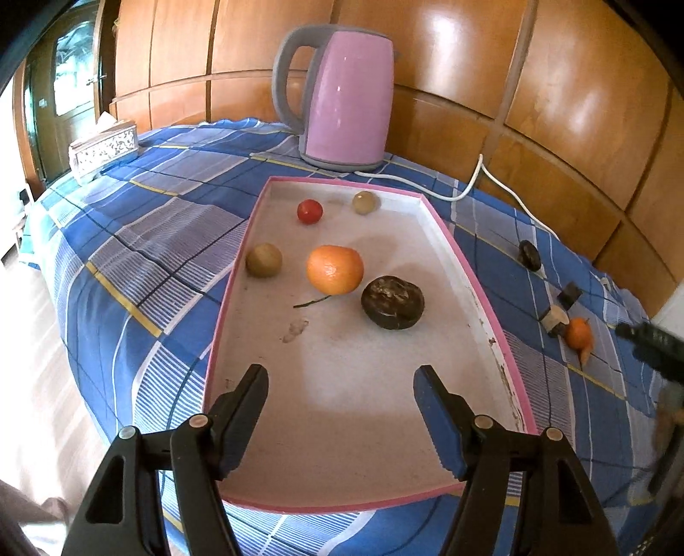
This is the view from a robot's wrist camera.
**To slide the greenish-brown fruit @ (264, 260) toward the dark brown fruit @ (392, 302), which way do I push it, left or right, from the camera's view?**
right

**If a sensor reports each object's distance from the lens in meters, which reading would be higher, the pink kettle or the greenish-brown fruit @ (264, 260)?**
the pink kettle

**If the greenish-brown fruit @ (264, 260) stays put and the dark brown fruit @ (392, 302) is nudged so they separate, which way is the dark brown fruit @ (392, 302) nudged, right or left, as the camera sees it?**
right

